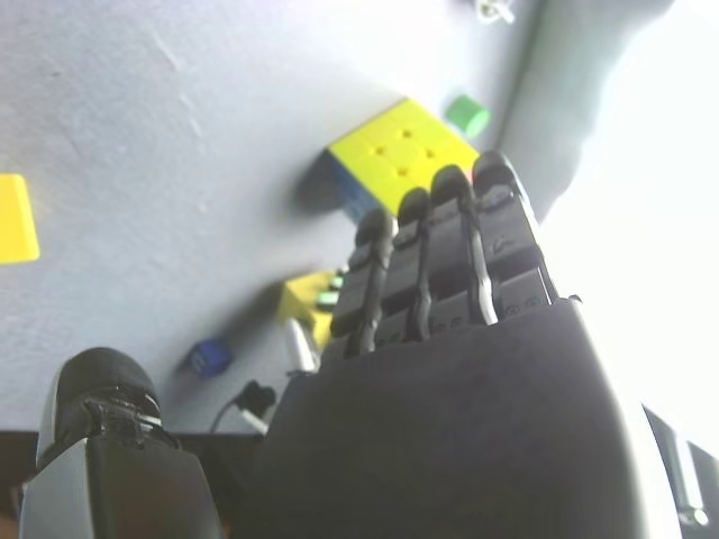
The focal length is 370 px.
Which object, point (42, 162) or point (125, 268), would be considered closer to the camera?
point (42, 162)

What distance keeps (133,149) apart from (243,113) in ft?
0.226

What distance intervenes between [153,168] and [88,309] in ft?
0.410

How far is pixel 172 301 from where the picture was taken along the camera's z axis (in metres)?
0.324

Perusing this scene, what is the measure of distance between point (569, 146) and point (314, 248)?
1.087 ft

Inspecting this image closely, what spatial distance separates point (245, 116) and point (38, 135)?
0.109 m

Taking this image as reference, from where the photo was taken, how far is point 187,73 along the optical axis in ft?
0.657

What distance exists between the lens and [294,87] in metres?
0.250

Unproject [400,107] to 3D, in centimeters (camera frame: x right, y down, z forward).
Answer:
(1.4, -15.5, 32.0)

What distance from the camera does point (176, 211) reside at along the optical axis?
26.0 cm

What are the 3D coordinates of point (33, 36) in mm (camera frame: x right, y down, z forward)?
(-148, -106, 149)

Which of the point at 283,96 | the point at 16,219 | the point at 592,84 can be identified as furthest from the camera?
the point at 592,84

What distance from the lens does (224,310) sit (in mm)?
386

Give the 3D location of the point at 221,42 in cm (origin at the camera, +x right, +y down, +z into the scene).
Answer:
(-8.9, -13.4, 20.0)

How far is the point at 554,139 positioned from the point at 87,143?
0.464m

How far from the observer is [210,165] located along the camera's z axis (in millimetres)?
252

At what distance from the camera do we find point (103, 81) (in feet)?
0.584

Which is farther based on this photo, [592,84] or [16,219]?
[592,84]

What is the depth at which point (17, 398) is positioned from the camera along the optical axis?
11.12 inches

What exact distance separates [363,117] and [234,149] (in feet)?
0.374

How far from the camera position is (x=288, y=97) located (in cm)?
25.2

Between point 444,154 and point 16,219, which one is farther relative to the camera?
point 444,154

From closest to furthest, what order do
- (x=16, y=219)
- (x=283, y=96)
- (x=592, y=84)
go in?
(x=16, y=219) → (x=283, y=96) → (x=592, y=84)
